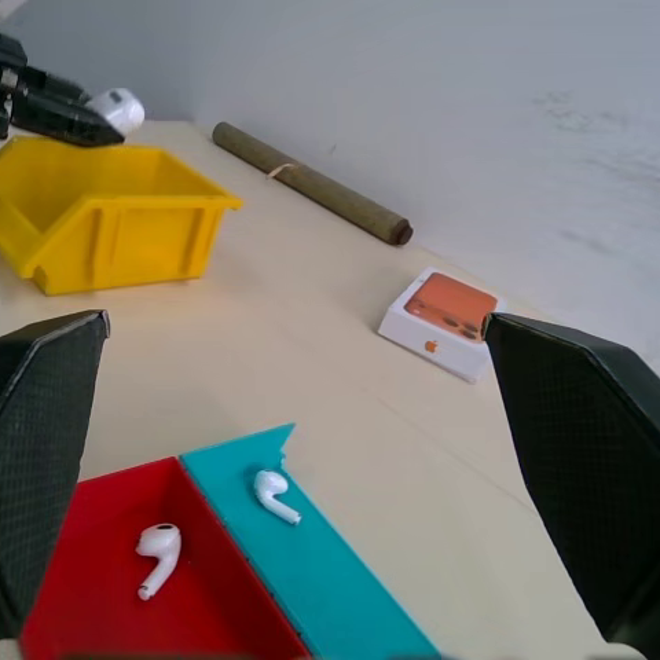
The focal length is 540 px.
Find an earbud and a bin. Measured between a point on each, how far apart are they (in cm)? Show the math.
Earbud: at (160, 542), depth ≈ 24.8 cm
Bin: at (80, 219), depth ≈ 36.3 cm
Gap in the image plane ≈ 18.7 cm
Depth gap = 36.3 - 24.8 = 11.5 cm
Straight-line distance = √(gap in the image plane² + depth gap²) = √(18.7² + 11.5²) = 22.0 cm
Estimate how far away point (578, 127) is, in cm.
68.1
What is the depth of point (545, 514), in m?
0.08
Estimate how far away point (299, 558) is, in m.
0.25
